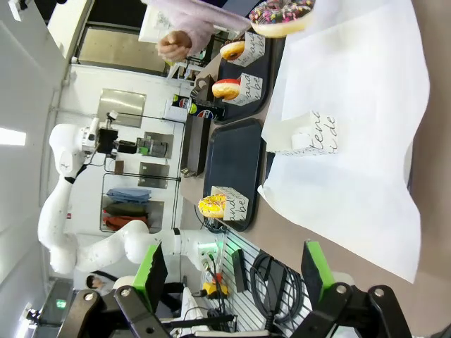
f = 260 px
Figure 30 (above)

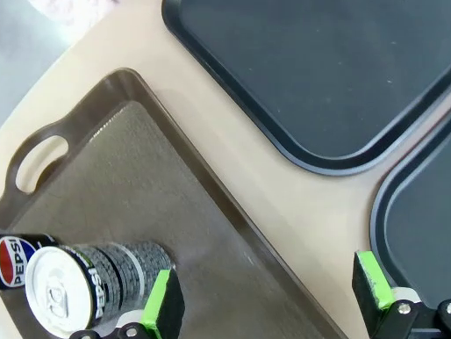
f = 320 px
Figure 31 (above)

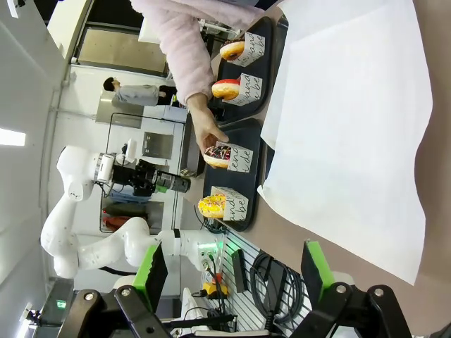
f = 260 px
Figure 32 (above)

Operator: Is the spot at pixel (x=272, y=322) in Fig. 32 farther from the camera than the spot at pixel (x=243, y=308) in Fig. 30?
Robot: No
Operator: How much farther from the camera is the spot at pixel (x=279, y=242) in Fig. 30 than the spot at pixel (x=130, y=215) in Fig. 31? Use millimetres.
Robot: 175 mm
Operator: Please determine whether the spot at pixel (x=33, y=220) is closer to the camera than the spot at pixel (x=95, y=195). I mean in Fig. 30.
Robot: Yes
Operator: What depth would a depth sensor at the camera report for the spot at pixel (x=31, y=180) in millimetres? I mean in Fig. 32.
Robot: Approx. 2550 mm
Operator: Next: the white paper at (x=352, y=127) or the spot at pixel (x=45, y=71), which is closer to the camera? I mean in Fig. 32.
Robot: The white paper at (x=352, y=127)
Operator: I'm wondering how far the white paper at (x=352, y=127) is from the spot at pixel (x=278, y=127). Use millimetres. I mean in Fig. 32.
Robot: Approx. 172 mm
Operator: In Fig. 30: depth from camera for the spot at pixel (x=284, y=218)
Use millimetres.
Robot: Approx. 432 mm
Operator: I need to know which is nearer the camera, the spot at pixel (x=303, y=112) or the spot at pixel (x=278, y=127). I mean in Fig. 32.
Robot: The spot at pixel (x=303, y=112)
